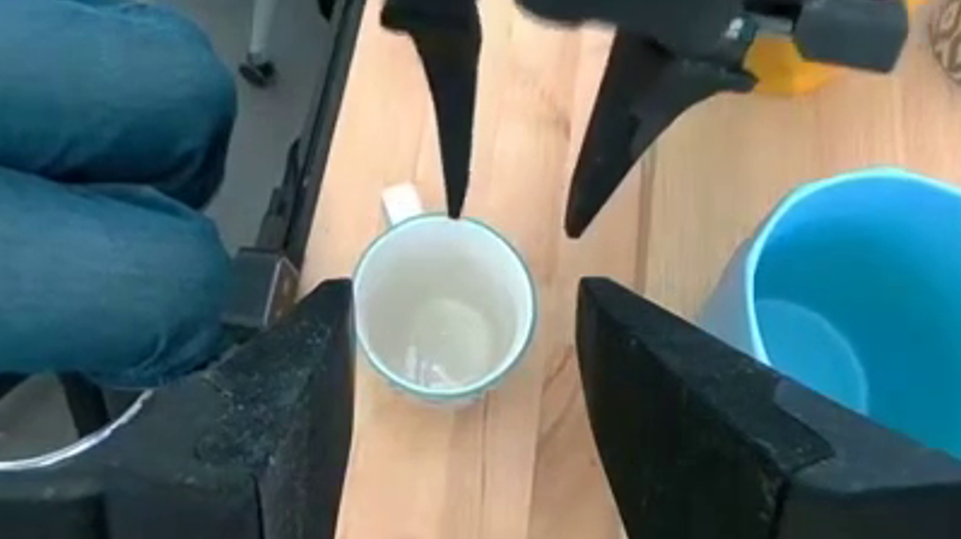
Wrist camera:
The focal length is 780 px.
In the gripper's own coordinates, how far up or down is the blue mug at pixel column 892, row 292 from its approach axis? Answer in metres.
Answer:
down: 0.069 metres
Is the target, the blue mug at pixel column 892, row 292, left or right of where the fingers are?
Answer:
right
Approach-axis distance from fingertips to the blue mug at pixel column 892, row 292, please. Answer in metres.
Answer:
approximately 0.129 metres
